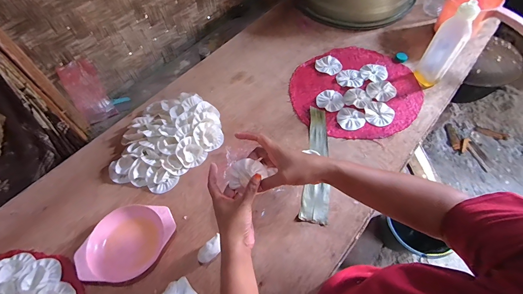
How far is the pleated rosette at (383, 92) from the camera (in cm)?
76.8
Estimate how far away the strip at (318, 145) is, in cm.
66.8
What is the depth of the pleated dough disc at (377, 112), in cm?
73.1
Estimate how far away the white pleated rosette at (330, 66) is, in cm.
83.3
